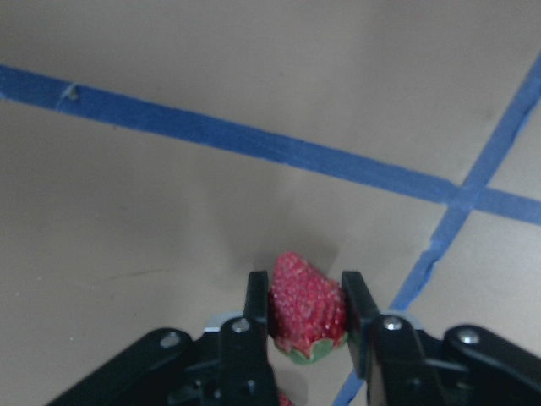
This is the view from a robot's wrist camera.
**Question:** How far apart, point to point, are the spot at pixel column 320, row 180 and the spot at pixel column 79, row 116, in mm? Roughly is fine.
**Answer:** 79 millimeters.

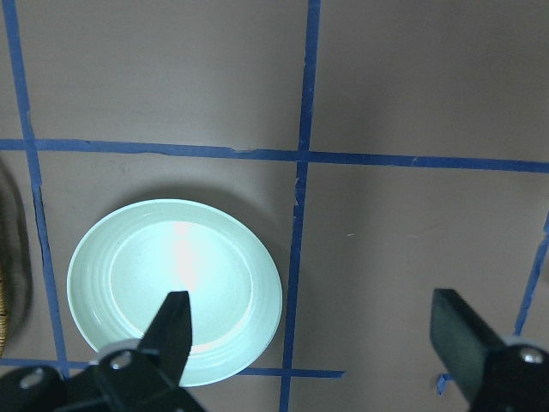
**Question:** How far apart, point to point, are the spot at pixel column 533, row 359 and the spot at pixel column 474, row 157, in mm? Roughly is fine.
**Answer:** 292 millimeters.

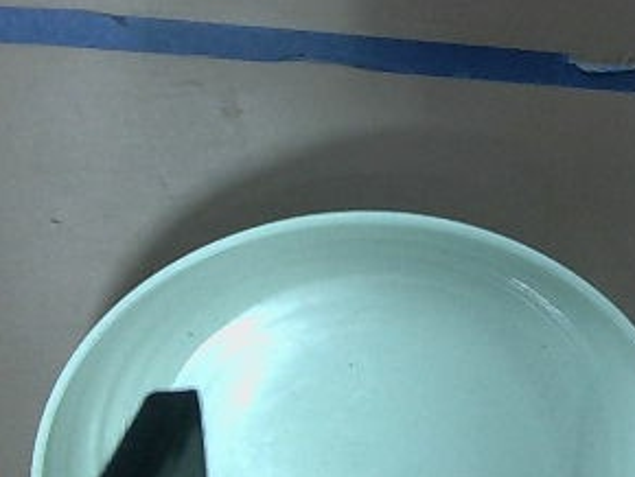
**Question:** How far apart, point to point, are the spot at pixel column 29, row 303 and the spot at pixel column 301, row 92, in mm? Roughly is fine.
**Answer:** 105 millimeters.

